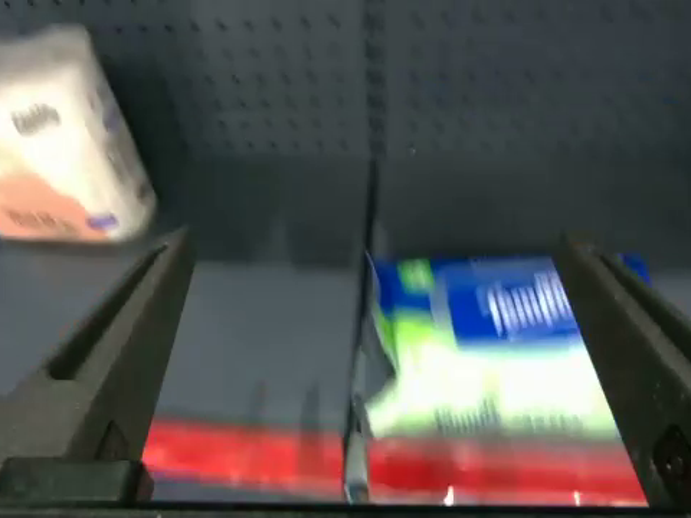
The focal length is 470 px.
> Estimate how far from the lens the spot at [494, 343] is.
Approximately 27.8 centimeters.
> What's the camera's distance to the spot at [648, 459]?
Maybe 8.6 centimeters.
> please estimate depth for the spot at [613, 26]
Approximately 39.4 centimeters.
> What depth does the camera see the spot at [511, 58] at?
Its depth is about 42.0 centimeters.
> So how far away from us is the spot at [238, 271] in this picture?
Roughly 40.0 centimeters from the viewpoint.
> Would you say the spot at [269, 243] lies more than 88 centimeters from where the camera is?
no
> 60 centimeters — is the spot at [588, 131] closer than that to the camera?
yes
